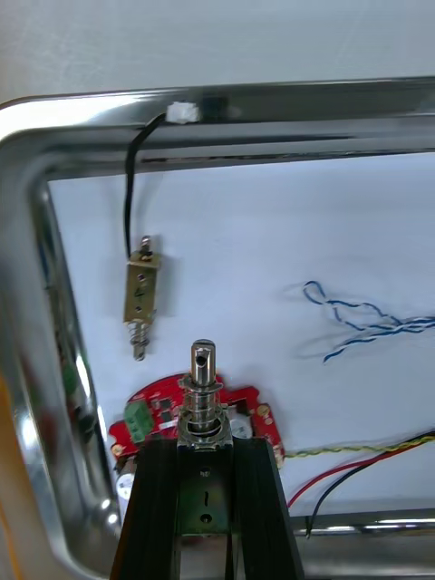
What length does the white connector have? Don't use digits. Eleven millimetres
